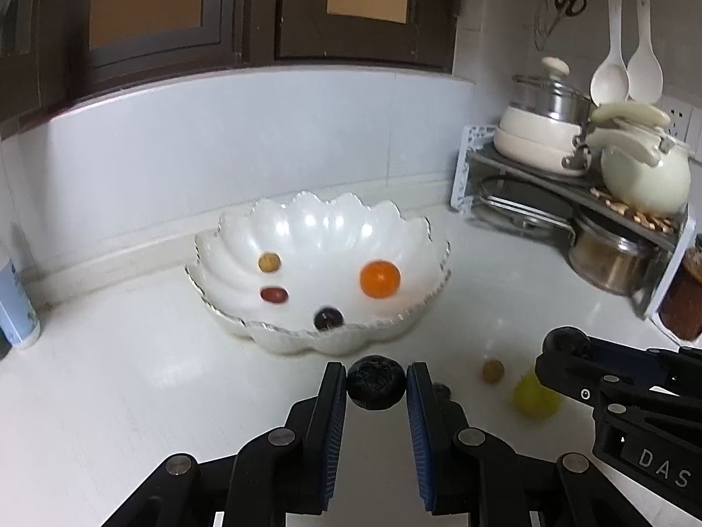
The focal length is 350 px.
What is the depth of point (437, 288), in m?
0.321
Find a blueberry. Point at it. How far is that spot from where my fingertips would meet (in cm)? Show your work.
Where the fingertips would meet: at (375, 373), depth ≈ 13.1 cm
Blueberry: at (375, 383), depth ≈ 11.7 cm
Ahead = object depth − fingertip depth = 11.7 − 13.1 = -1.4 cm
Right of the fingertips ≈ 0.0 cm
Down from the fingertips ≈ 0.0 cm
Straight-line distance = √(ahead² + right² + down²) = √((-1.4)² + 0.0² + 0.0²) = 1.4 cm
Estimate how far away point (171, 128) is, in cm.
34.7
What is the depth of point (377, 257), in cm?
44.7
